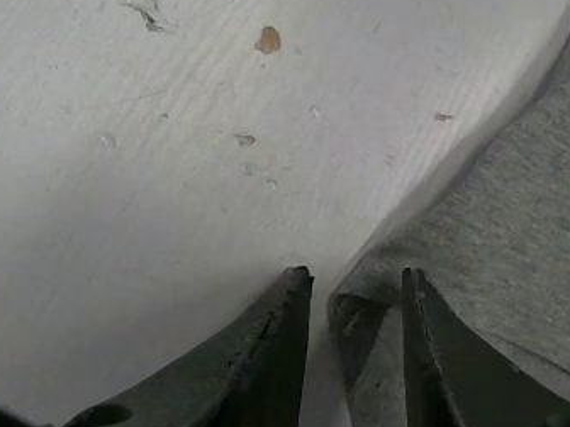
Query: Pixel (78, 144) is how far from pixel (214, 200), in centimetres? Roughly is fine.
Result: 3 cm
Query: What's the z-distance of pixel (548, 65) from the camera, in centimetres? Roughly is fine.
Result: 17 cm
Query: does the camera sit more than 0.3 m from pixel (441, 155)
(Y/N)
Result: N
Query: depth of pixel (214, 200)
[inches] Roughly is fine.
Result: 6 in
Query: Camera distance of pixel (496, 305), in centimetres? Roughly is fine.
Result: 16 cm
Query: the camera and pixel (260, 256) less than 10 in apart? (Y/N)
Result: Y
